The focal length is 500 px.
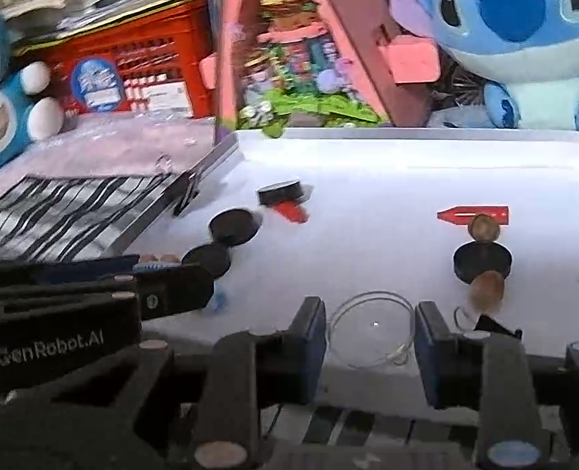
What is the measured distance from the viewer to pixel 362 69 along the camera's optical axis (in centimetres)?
35.3

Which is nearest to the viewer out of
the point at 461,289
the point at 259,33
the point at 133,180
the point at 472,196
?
the point at 461,289

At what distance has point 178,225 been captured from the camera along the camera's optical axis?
35.9 cm

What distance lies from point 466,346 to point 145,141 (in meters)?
0.485

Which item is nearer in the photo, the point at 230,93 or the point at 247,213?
the point at 247,213

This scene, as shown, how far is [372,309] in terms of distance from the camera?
0.261m

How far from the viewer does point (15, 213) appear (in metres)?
0.448

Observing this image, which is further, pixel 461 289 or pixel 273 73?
pixel 273 73

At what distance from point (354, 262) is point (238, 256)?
7.8 cm

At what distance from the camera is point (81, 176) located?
1.627ft

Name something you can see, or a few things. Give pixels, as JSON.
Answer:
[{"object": "clear round dish", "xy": [372, 330]}]

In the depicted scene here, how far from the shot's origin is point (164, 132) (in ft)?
1.730

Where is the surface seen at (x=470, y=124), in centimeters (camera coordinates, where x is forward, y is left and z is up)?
(39.9, -15.3, 9.3)

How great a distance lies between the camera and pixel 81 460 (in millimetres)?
57

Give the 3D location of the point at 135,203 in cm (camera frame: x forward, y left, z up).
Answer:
(40.5, 12.9, 2.5)

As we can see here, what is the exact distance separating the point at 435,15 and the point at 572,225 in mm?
187

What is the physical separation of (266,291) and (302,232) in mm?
56

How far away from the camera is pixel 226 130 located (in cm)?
44.3
